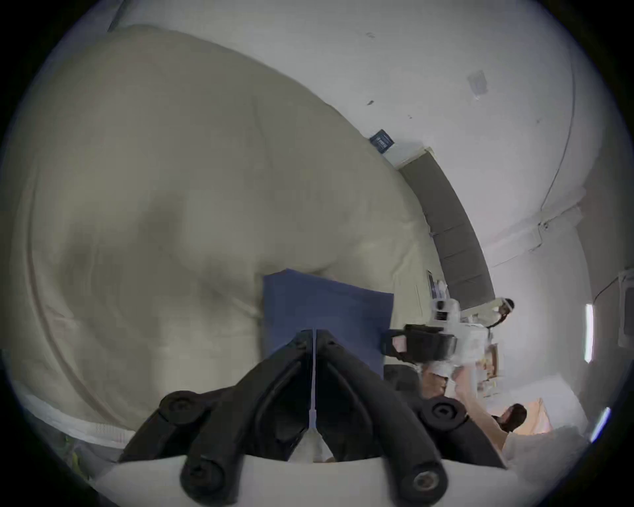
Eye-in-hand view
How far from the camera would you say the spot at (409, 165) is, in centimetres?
122.7 centimetres
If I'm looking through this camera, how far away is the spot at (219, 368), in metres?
0.121 metres
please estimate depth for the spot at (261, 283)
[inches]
7.0 inches
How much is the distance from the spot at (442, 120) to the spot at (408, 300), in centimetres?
130.0 centimetres
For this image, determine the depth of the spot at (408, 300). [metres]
0.497 metres
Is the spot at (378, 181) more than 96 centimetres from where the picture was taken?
no
